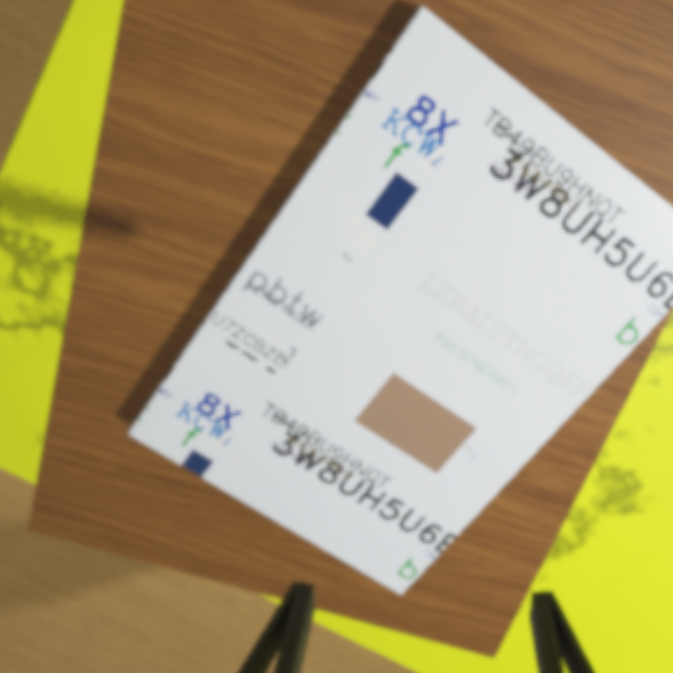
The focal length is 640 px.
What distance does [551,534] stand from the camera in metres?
0.336

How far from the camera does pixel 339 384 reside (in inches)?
11.80

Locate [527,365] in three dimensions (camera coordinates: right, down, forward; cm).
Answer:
(8.7, 1.3, 28.2)

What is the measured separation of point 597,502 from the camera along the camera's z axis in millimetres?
325

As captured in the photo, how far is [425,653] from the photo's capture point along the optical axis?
38.2 cm

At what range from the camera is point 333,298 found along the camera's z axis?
0.926 feet

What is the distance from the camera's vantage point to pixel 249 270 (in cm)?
28.3

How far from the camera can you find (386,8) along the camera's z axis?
0.796ft

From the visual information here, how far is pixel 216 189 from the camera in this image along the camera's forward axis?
28.5 cm
